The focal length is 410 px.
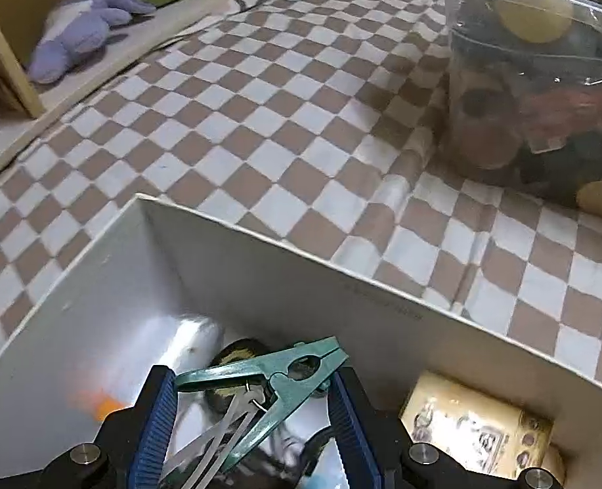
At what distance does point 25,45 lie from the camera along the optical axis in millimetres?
529

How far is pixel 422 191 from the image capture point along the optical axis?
0.343m

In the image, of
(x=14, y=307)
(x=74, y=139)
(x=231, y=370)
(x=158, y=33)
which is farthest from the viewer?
(x=158, y=33)

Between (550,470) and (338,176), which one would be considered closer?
(550,470)

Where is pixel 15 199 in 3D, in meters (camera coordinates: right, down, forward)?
(-0.308, -0.056, 0.361)

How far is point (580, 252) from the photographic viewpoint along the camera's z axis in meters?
0.287

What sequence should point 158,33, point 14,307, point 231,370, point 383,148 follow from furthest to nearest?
point 158,33
point 383,148
point 14,307
point 231,370

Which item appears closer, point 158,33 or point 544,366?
point 544,366

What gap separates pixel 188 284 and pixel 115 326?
2.02 inches

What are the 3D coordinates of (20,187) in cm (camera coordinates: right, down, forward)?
(-30.9, -7.0, 37.1)

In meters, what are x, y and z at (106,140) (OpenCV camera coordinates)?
(-0.214, -0.120, 0.405)

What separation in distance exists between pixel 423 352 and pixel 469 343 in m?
0.025

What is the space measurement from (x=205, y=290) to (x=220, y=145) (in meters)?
0.203

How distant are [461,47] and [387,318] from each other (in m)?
0.233

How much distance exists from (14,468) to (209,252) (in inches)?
6.39

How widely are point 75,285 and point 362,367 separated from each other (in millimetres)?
148

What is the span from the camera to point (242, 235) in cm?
17.1

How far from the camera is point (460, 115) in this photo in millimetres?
323

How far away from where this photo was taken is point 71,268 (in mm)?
164

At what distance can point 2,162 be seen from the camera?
39.5 centimetres

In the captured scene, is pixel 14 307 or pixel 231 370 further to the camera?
pixel 14 307

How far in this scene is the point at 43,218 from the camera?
33.9cm

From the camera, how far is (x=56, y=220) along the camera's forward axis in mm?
336
